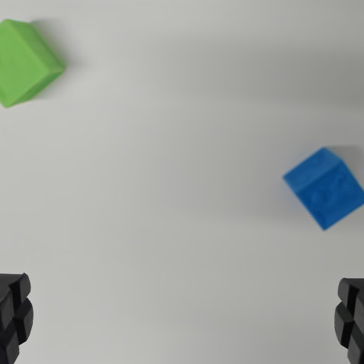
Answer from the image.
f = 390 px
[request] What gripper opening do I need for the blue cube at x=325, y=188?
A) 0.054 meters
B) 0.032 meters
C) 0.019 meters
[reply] A
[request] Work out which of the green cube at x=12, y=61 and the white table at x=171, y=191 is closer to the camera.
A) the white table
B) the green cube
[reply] B
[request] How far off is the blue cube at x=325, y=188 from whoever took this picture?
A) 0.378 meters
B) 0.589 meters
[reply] A
